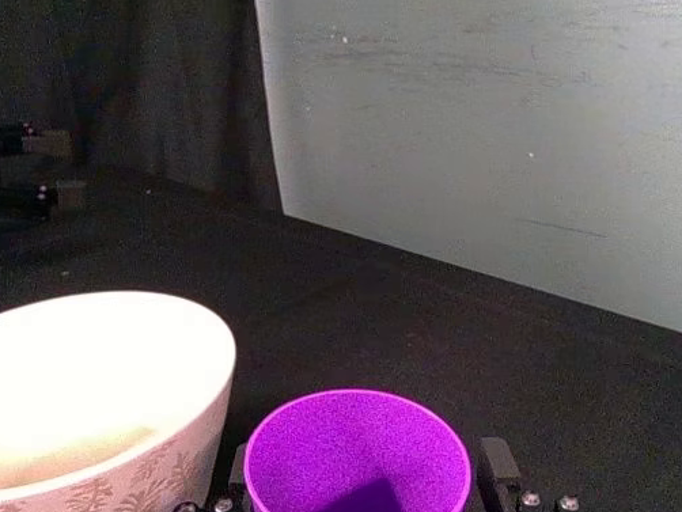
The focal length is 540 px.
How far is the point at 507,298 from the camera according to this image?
0.411m

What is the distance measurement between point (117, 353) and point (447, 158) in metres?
0.611

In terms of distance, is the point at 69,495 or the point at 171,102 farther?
the point at 171,102

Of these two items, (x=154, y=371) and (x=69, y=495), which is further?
(x=154, y=371)

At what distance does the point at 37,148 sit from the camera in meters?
0.414

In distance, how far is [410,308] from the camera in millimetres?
400

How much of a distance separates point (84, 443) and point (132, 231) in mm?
346

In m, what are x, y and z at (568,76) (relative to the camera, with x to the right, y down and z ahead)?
(0.270, -0.213, 0.637)

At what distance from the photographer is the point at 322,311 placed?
1.324 ft

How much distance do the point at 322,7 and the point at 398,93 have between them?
0.633 feet

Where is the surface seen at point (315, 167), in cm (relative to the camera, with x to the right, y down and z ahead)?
(-4.5, -15.8, 96.0)

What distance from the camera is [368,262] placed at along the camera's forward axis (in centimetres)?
47.7

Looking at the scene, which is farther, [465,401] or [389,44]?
[389,44]

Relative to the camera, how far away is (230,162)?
0.929 m

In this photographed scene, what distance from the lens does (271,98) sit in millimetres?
978

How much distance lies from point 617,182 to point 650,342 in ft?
1.123

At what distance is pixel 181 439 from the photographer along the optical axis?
17.5 centimetres

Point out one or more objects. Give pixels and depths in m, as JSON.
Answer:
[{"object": "upright cup", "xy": [356, 456], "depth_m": 0.164}]
